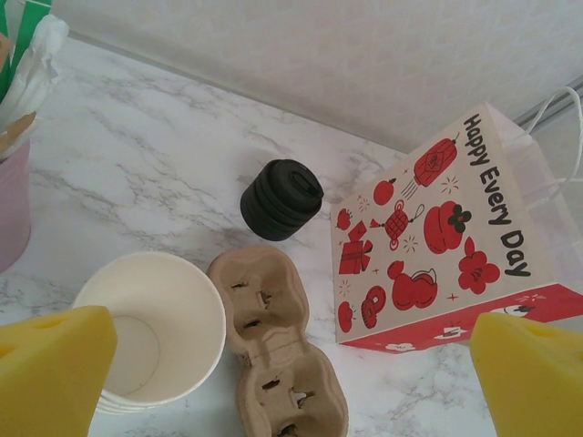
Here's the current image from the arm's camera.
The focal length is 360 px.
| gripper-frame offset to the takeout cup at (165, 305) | 0.095 m left, 0.113 m down, 0.125 m forward |
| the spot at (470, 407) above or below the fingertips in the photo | below |
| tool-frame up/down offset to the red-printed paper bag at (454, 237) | 0.123 m down |
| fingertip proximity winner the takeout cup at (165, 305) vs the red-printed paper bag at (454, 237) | takeout cup |
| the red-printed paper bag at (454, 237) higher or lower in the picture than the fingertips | higher |
